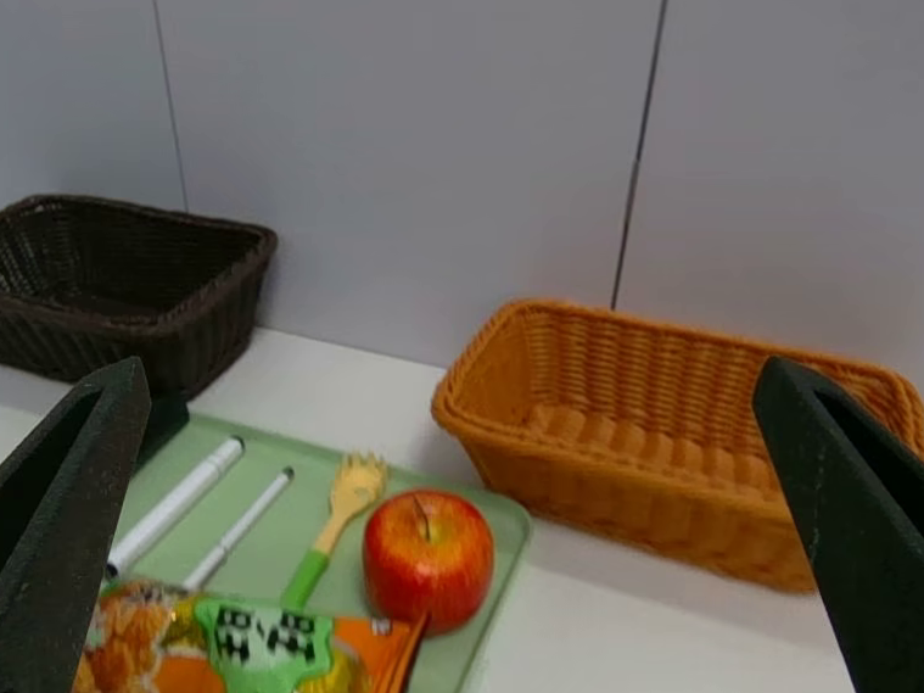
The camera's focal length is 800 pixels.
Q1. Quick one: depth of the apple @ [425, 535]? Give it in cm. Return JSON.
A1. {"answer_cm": 44.1}

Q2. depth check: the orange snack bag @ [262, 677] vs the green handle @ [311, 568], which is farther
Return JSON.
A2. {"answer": "green handle"}

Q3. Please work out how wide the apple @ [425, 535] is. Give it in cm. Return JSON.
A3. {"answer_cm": 7.2}

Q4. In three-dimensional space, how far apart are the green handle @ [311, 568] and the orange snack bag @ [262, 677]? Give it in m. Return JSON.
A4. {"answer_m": 0.147}

